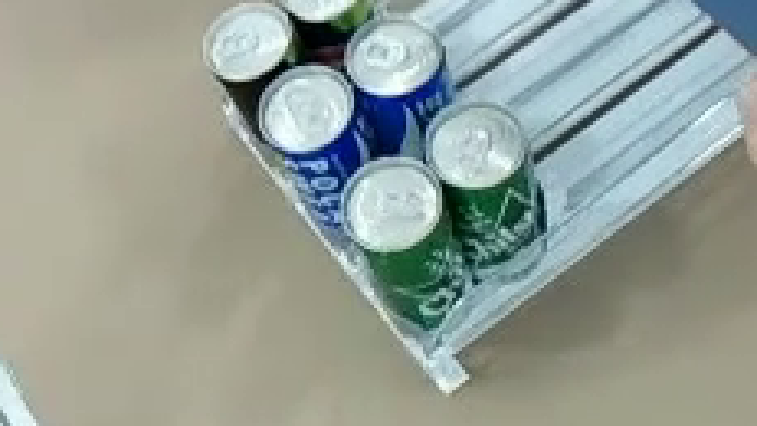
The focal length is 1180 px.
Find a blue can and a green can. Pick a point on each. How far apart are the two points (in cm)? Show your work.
Blue can: pixel (309, 106), depth ≈ 60.7 cm
Green can: pixel (398, 221), depth ≈ 57.7 cm
Difference across the image ≈ 7.9 cm
Depth difference = 60.7 − 57.7 = 3.0 cm
Distance = √(difference across the image² + depth difference²) = √(7.9² + 3.0²) = 8.5 cm
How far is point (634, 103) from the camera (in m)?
0.739
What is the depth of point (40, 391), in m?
0.720
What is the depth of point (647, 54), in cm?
75.3
